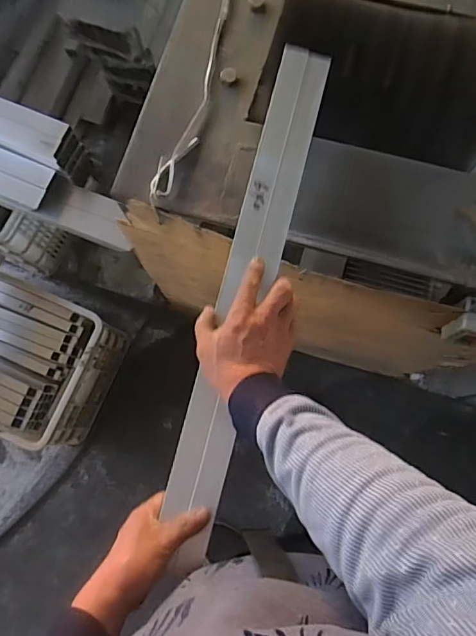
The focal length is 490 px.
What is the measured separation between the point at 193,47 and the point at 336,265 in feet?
1.71

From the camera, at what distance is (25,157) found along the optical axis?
107.2cm

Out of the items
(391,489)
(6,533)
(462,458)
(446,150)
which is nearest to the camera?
(391,489)

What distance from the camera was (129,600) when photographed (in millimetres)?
474

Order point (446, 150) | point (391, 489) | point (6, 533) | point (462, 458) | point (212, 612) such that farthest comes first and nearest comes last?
point (6, 533)
point (462, 458)
point (446, 150)
point (391, 489)
point (212, 612)

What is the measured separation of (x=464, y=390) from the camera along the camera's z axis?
1.24m

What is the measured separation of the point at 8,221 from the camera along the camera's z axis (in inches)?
46.01

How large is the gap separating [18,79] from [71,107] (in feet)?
0.50

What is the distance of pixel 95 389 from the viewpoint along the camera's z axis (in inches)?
50.64

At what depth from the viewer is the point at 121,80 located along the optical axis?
125.7 centimetres

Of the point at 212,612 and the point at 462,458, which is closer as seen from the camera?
the point at 212,612

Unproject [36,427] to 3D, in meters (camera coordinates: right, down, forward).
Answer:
(-0.503, 0.273, 1.216)

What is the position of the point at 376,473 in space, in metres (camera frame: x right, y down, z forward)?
(0.108, 0.121, 0.380)

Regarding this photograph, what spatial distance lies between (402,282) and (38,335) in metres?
0.88

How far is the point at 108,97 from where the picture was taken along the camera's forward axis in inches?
54.63

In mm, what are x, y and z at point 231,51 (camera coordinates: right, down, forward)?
(-10, -386, 706)

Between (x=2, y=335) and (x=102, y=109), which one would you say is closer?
(x=2, y=335)

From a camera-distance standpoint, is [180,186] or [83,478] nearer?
[180,186]

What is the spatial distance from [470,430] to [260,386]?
96.0 cm

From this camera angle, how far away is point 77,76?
1380 millimetres

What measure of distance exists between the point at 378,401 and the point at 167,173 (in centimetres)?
87.0

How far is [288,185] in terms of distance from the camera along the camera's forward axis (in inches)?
23.17

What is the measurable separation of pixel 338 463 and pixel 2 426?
0.98 m
